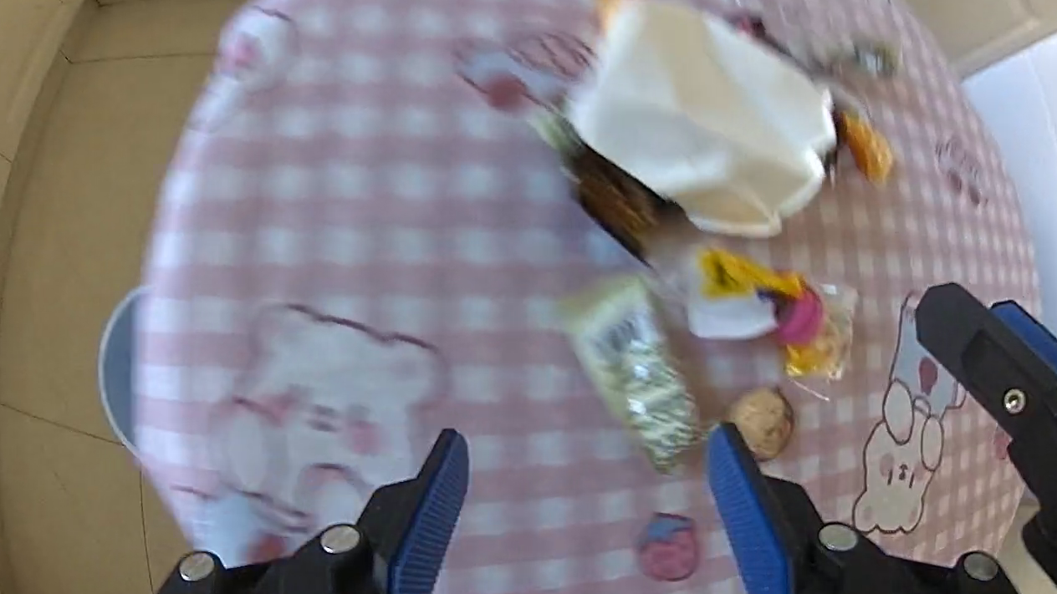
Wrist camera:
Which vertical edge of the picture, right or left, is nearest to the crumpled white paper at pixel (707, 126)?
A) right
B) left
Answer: A)
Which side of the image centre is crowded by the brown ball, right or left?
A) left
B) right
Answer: B)
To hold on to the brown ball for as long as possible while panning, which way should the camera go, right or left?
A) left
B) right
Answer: B)
